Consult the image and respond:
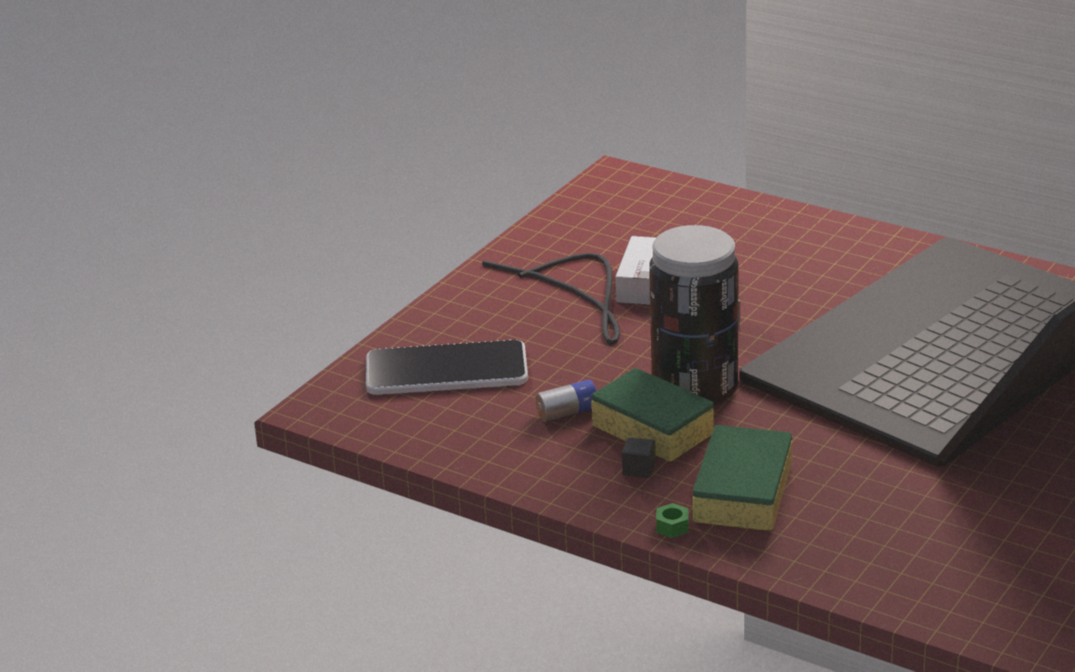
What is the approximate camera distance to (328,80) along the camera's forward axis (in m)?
4.83

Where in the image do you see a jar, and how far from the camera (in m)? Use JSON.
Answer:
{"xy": [694, 311], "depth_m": 1.916}

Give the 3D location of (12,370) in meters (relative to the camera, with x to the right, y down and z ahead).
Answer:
(-0.901, 0.060, 3.845)

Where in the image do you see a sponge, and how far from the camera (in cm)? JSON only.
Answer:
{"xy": [652, 412], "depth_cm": 190.9}

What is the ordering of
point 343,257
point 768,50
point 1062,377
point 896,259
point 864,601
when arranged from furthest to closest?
point 343,257
point 768,50
point 896,259
point 1062,377
point 864,601

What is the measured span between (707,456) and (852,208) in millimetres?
914

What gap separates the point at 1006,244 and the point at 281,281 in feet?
5.86

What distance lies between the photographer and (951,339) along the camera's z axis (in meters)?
2.03

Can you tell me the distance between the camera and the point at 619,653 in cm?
311.6

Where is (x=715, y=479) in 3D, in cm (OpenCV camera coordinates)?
(14.4, 11.6, 182.2)

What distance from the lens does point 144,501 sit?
11.448ft

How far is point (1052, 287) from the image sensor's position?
2103 mm

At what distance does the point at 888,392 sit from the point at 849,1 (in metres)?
0.75

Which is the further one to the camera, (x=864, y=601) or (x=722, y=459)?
(x=722, y=459)

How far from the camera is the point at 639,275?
2123mm

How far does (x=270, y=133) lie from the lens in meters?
4.61

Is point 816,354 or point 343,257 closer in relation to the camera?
point 816,354

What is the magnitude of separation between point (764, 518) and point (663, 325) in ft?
0.71

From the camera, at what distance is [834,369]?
1996mm
